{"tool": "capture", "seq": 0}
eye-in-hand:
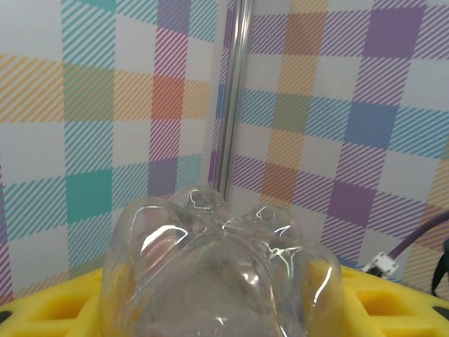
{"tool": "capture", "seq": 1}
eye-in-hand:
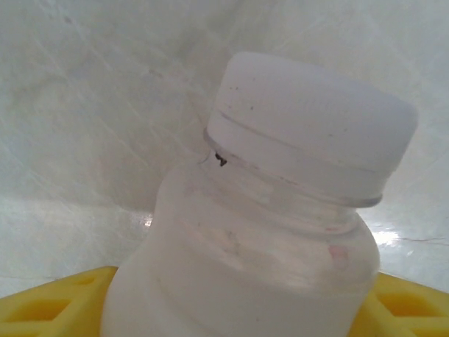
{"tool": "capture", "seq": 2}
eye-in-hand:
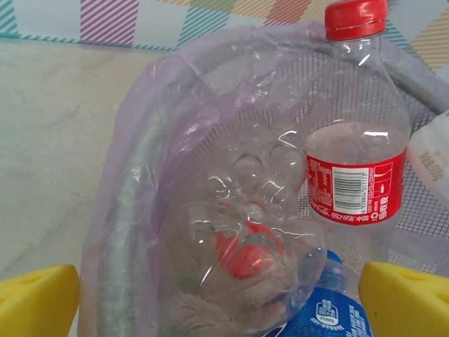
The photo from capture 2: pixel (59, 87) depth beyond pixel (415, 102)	194 mm
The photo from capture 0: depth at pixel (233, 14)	700 mm
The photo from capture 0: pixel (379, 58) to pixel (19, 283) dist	756 mm
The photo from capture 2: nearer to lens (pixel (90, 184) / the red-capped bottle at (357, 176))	The red-capped bottle at (357, 176)
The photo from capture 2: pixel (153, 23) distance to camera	507 mm
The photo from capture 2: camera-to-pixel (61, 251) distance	306 mm
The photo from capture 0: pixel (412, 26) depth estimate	538 mm
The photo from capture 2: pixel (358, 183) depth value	180 mm
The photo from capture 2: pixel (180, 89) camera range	103 mm
